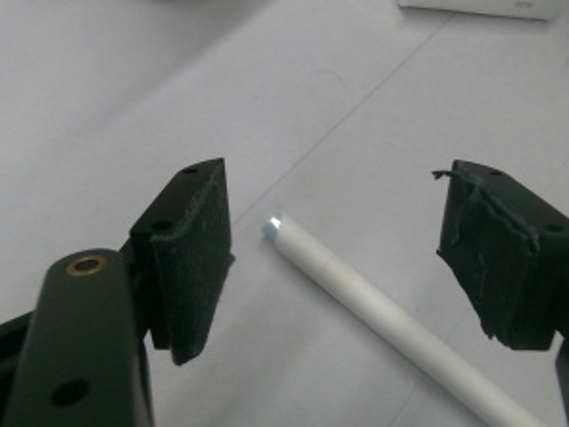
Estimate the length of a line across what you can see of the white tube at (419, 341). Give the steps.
True size ≈ 1.2 cm
Endpoints: (407, 357), (427, 331)
Apparent size = √((427 − 407)² + (357 − 331)²) = 33 px
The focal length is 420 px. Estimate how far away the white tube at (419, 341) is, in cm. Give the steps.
Depth = focal length × true size ÷ apparent size = 420 × 1.2 ÷ 33 = 15.3 cm
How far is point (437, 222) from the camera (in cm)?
17.9
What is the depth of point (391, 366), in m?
0.154
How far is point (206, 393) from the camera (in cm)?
14.2
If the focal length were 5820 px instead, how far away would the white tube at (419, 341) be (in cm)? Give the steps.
Depth = focal length × true size ÷ apparent size = 5820 × 1.2 ÷ 33 = 211.6 cm
